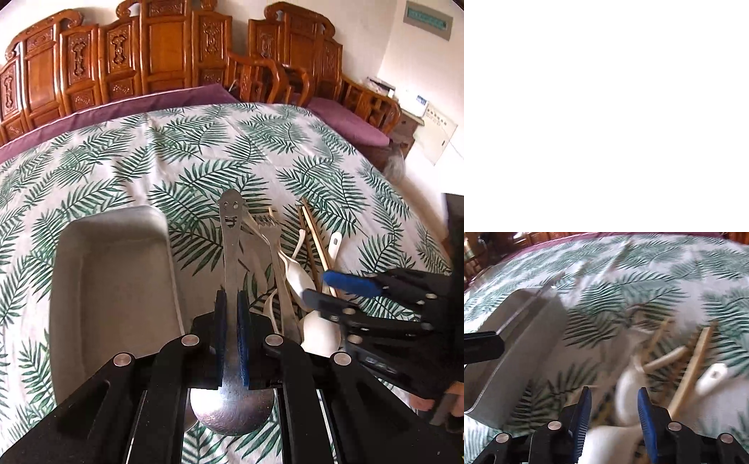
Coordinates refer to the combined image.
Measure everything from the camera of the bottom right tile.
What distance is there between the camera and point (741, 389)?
0.137m

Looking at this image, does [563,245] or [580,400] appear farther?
[563,245]

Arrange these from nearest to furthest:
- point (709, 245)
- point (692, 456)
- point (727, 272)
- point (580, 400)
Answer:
1. point (692, 456)
2. point (580, 400)
3. point (727, 272)
4. point (709, 245)

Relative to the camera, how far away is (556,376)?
201 mm

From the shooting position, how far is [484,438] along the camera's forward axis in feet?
0.539

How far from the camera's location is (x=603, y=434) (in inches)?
5.04

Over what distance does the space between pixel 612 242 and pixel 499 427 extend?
1.748 ft

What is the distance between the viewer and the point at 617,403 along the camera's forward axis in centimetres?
15.2

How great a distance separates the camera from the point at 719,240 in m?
0.379

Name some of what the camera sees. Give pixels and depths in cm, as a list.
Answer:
- white spoon [627, 394]: 15.1 cm
- tray [516, 357]: 17.7 cm

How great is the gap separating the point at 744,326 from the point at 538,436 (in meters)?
0.254

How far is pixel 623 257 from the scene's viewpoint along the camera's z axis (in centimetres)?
37.3

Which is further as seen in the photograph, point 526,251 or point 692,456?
point 526,251

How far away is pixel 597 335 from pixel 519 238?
69.27 inches

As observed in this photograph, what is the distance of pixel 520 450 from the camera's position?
6.6cm

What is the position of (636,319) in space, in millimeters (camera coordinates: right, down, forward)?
(40, -38, 231)

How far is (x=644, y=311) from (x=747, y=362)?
15.3 centimetres

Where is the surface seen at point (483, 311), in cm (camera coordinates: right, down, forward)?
(-34.2, -10.1, 39.3)
